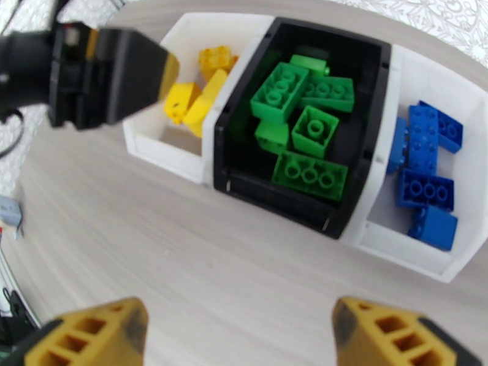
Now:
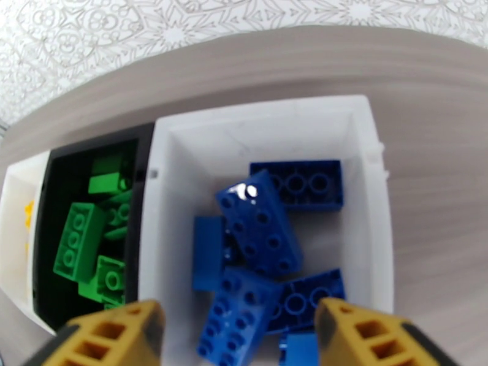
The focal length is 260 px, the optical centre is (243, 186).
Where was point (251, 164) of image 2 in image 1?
[420, 100]
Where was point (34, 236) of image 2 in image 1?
[243, 66]
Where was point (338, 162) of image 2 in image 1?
[462, 125]
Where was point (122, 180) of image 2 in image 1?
[327, 67]
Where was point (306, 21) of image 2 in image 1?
[444, 39]
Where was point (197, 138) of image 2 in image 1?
[411, 69]
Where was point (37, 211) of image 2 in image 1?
[254, 50]
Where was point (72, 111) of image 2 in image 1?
[241, 5]
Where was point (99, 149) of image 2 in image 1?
[340, 38]
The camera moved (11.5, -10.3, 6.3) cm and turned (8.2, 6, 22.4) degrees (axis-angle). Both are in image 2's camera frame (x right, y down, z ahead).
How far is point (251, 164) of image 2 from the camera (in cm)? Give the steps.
In image 1: (420, 100)
Lens distortion: too large to triangulate
Depth by eye: about 17.5 cm
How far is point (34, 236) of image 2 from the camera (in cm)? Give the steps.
In image 1: (243, 66)
Lens distortion: too large to triangulate
Depth by eye: about 15.0 cm
